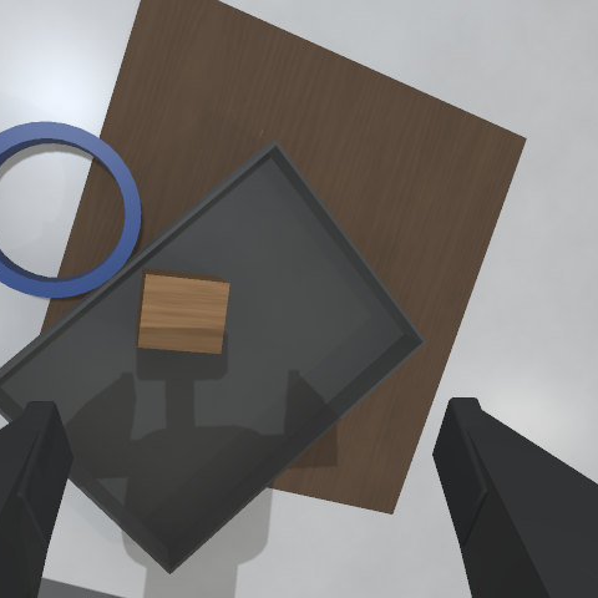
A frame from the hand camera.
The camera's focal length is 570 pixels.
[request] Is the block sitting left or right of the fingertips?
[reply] left
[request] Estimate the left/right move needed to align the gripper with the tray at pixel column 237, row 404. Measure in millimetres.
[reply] left: 9 millimetres
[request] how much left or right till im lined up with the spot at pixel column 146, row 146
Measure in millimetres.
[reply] left: 60 millimetres
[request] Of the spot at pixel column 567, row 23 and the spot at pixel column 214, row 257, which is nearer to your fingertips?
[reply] the spot at pixel column 214, row 257
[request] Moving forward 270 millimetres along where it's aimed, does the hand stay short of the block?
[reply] no
